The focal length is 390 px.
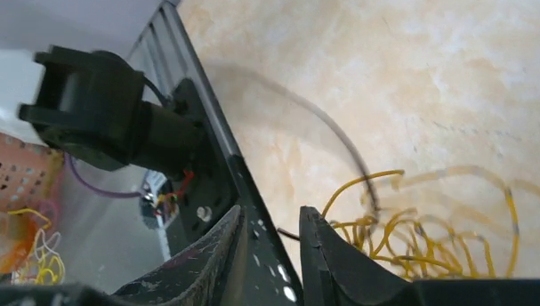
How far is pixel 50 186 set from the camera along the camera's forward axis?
69.0cm

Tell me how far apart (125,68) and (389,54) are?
0.711 ft

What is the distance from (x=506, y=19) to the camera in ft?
0.707

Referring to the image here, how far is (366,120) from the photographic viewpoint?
0.267 meters

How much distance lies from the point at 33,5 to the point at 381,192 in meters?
0.561

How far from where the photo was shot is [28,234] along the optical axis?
2.205ft

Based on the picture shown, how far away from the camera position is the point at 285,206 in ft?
0.981

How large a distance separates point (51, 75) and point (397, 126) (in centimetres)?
26.9

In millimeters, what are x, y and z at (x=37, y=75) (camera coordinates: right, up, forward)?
(-180, 60, 304)

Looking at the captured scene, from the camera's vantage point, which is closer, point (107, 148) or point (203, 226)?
point (107, 148)

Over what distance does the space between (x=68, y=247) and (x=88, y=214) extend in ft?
0.217

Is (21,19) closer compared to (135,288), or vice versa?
(135,288)

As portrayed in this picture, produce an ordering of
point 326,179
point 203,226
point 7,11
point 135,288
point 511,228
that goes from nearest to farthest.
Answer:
point 135,288
point 511,228
point 326,179
point 203,226
point 7,11

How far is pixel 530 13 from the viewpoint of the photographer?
0.678 feet

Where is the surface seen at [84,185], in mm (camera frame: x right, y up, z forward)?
(-292, -51, 614)

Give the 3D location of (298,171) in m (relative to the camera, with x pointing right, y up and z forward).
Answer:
(0.023, -0.014, 0.301)

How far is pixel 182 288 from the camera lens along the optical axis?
7.2 cm

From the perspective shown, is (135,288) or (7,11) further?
(7,11)

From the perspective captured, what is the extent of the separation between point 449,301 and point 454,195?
198mm

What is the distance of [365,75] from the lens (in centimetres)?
28.0

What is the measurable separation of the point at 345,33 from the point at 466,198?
16.5 centimetres

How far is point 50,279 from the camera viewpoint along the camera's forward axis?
1.889ft

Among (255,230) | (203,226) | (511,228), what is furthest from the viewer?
(203,226)
